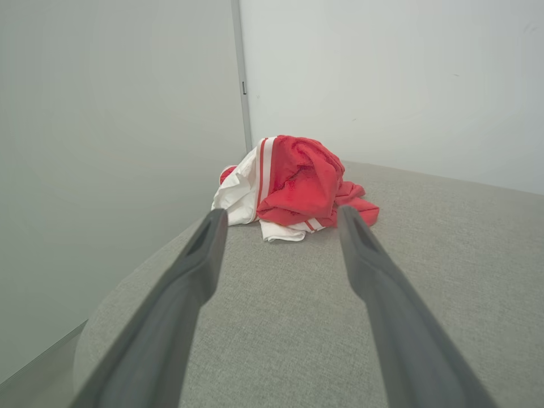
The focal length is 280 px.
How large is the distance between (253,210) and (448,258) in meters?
0.230

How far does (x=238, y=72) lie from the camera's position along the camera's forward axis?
2.574ft

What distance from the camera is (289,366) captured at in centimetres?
22.0

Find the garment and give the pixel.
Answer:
(297, 181)

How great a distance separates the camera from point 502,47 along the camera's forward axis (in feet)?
1.565

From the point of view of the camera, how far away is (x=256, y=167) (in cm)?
32.6

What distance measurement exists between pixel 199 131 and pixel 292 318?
0.593 meters

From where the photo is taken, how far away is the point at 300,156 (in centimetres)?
29.3

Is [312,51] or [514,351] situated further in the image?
[312,51]

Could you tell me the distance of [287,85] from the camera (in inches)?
29.89

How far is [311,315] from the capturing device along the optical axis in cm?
25.0

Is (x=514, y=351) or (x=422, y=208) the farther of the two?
(x=422, y=208)

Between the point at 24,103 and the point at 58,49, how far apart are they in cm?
10.2

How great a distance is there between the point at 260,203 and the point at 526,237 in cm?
32.1

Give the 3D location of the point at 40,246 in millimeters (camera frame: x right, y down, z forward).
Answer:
(-399, 73, 500)

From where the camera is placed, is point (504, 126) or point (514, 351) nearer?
point (514, 351)

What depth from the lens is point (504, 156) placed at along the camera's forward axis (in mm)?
552

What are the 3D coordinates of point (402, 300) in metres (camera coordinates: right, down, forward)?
(0.031, 0.023, 0.064)
